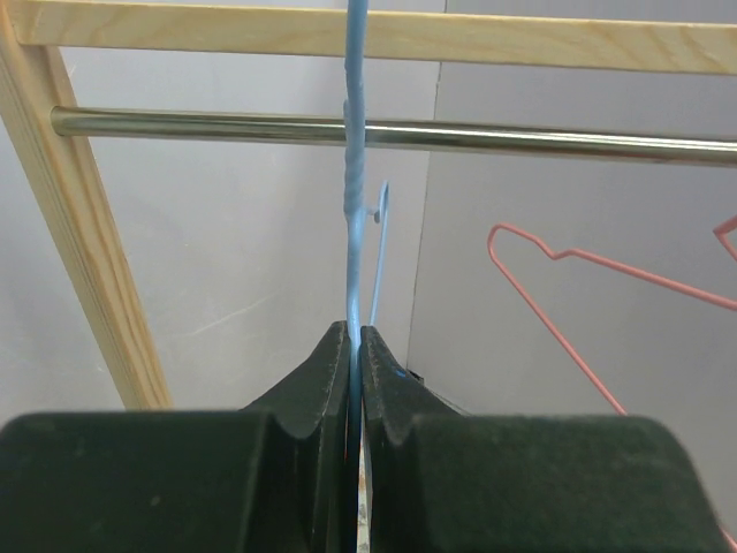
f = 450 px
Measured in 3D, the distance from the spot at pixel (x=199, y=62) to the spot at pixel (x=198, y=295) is 0.182 m.
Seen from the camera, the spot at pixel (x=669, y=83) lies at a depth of 0.411 m.
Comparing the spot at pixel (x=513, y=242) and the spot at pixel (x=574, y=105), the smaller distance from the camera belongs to the spot at pixel (x=574, y=105).
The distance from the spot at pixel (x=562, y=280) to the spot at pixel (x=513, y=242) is 0.076 m.
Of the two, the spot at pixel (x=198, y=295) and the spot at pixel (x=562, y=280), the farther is the spot at pixel (x=562, y=280).
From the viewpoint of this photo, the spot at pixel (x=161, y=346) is 0.376 m away.
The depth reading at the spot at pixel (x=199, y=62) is 0.304 m.
